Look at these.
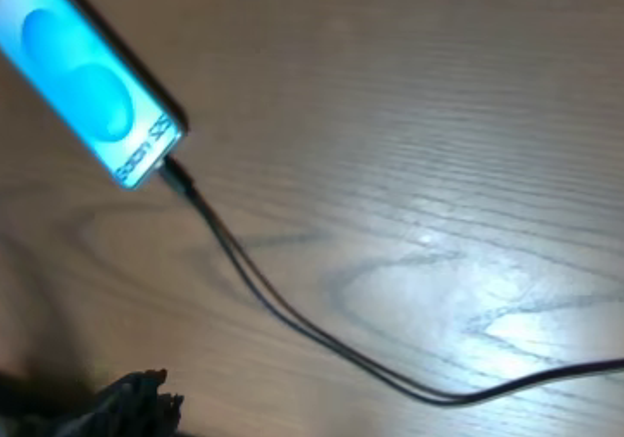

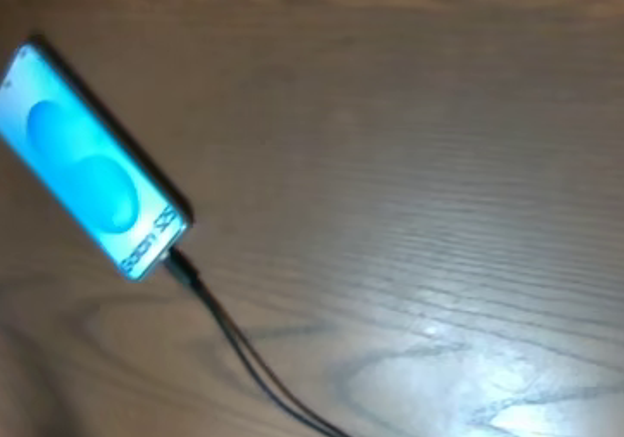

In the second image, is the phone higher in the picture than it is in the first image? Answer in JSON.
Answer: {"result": "no"}
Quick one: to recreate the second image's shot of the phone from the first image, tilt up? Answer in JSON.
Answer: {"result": "yes"}
